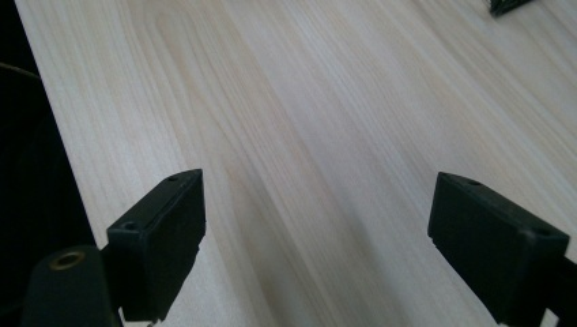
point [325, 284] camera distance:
5.1 inches.
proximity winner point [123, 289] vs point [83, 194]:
Point [123, 289].
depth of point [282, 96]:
6.1 inches.
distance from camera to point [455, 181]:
3.3 inches.
